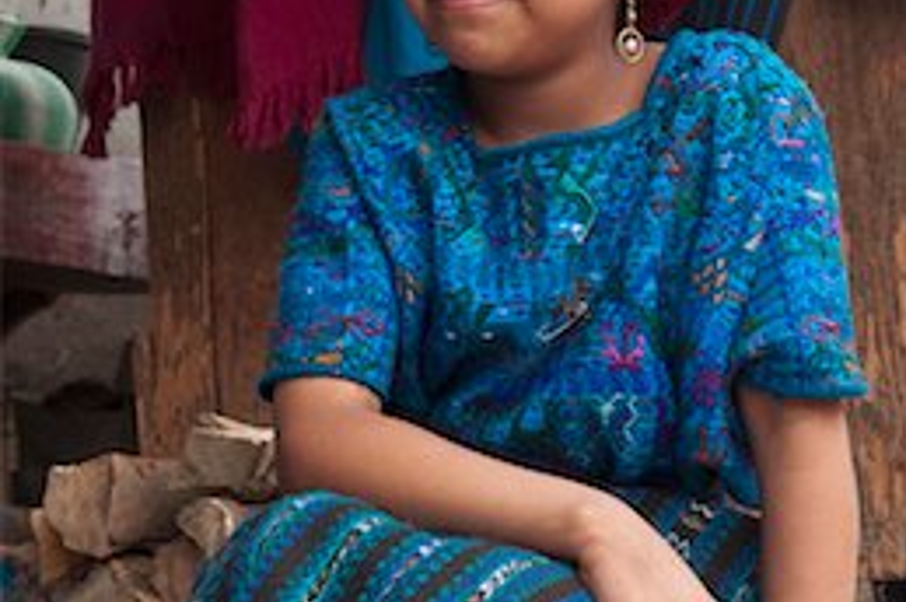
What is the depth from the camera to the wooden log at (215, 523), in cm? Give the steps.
Edge pixels: (252, 505), (203, 557)
Physical size across the view ≈ 10.4 cm
Size in pixels = √((252 - 203)² + (557 - 505)²) = 71 px
Focal length ≈ 2220 px
Distance = focal length · physical size / size in pixels = 2220 · 10.4 / 71 = 325.2 cm
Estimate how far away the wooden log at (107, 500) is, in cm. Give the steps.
Edge pixels: (42, 514), (190, 481)
Physical size across the view ≈ 23.2 cm
Size in pixels = √((190 - 42)² + (514 - 481)²) = 152 px
Distance = focal length · physical size / size in pixels = 2220 · 23.2 / 152 = 338.8 cm
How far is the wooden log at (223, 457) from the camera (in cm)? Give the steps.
Edge pixels: (181, 457), (274, 457)
Physical size across the view ≈ 13.7 cm
Size in pixels = 274 - 181 = 93 px
Distance = focal length · physical size / size in pixels = 2220 · 13.7 / 93 = 327.0 cm
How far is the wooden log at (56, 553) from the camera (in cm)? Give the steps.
Edge pixels: (30, 511), (83, 571)
Physical size across the view ≈ 12.7 cm
Size in pixels = √((83 - 30)² + (571 - 511)²) = 80 px
Distance = focal length · physical size / size in pixels = 2220 · 12.7 / 80 = 352.4 cm
